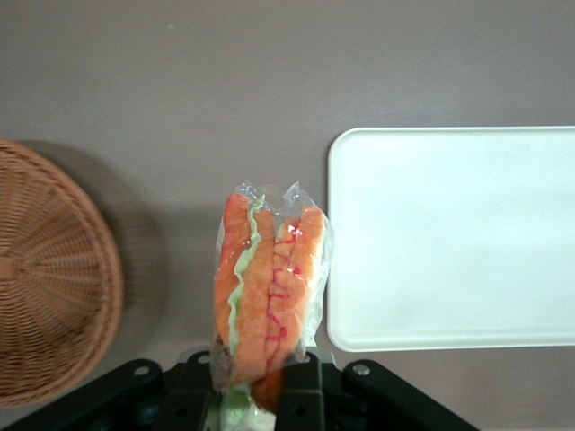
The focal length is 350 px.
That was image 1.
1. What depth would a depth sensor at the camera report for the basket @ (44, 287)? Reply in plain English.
Roughly 39.4 cm.
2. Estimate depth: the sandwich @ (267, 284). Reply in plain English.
That's 12.7 cm.
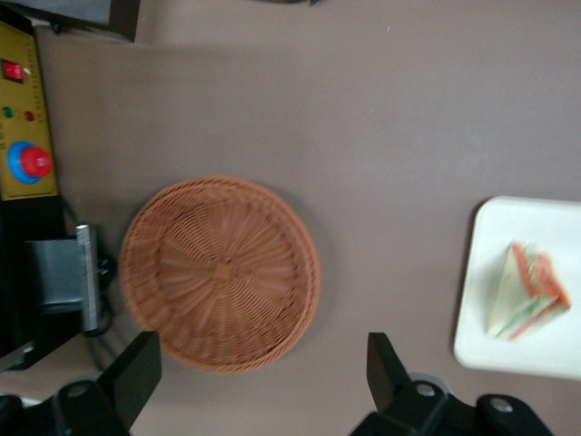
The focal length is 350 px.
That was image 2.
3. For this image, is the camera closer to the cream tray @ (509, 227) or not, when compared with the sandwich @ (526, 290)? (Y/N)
N
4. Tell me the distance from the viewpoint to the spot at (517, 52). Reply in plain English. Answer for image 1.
It's about 37.9 cm away.
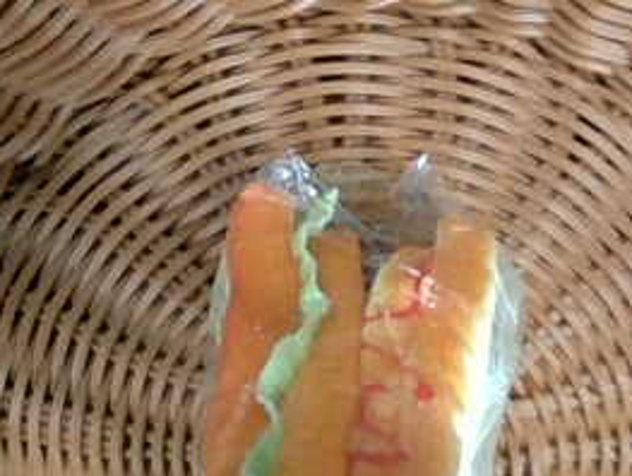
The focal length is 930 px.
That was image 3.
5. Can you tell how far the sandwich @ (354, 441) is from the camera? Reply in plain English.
Roughly 13.0 cm.
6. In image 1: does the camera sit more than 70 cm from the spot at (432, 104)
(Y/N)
N
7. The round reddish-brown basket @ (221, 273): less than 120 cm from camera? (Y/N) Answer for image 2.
Y
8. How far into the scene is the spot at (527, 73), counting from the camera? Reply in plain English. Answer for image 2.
The depth is 48.7 cm.
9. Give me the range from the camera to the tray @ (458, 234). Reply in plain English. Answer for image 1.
Around 41.0 cm.
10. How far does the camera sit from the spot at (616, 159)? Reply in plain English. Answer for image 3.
It's 22.1 cm away.
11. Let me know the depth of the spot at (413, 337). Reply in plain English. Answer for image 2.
The camera is 55.8 cm from the spot at (413, 337).
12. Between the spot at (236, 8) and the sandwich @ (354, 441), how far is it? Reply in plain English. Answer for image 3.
~11.7 cm
